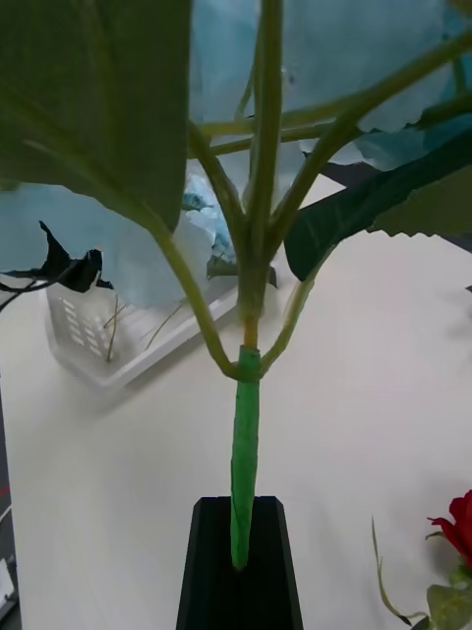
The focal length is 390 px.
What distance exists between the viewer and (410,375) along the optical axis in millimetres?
445

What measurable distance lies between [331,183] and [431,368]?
398mm

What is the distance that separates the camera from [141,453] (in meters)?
0.525

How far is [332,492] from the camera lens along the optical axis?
40.7 cm

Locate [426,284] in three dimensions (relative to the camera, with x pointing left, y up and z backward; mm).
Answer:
(-256, 41, -505)

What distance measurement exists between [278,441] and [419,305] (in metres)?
0.248

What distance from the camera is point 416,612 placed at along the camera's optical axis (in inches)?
12.93

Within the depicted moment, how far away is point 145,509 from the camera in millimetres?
476

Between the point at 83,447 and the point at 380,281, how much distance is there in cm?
49.2

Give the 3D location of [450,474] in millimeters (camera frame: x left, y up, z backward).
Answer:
(-216, -156, -375)

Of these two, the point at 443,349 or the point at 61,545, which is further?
the point at 61,545

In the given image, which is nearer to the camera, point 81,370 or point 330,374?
point 330,374

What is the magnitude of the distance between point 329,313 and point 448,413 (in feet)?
0.635

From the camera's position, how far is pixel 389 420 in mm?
427

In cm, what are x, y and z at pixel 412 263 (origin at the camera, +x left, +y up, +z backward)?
(-25.1, 7.3, -53.2)

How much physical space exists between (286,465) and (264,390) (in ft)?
0.331

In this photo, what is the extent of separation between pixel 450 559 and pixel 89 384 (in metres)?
0.471

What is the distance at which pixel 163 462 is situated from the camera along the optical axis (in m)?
0.504

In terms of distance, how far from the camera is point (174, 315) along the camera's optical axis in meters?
0.639

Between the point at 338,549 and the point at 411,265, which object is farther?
the point at 411,265

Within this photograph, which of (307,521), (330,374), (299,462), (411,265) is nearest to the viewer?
(307,521)

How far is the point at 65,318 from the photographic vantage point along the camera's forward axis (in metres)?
0.626

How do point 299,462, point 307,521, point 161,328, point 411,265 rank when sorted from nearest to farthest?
point 307,521, point 299,462, point 411,265, point 161,328
